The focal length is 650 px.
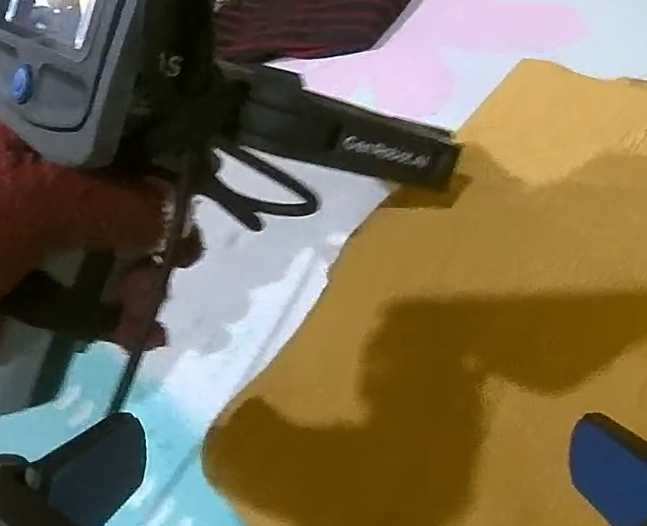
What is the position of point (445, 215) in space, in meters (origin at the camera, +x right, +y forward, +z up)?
(0.050, 0.270, 0.020)

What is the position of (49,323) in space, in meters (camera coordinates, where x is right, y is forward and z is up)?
(-0.084, 0.189, -0.018)

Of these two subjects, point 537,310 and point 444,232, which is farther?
point 444,232

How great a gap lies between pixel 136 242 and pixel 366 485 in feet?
0.347

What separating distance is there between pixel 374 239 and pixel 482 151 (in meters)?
0.064

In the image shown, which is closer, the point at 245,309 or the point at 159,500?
the point at 159,500

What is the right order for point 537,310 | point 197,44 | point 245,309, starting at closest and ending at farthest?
1. point 197,44
2. point 537,310
3. point 245,309

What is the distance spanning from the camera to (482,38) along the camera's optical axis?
373 millimetres

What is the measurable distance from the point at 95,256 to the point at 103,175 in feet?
0.090

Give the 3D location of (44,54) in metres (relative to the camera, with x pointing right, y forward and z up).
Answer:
(-0.078, 0.166, 0.058)

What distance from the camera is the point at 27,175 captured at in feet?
0.566

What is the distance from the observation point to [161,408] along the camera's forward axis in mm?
282

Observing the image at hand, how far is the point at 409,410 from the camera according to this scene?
218 mm

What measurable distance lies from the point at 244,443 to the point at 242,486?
0.71 inches

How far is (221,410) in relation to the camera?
259 millimetres

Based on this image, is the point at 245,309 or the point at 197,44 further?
the point at 245,309

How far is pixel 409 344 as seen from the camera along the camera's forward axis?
0.775 feet

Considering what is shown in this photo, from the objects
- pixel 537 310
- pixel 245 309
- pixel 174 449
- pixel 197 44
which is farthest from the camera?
pixel 245 309

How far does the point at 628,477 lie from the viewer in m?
0.099

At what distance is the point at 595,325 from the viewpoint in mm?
204

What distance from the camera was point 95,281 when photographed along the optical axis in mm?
198

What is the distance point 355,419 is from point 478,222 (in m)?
0.094
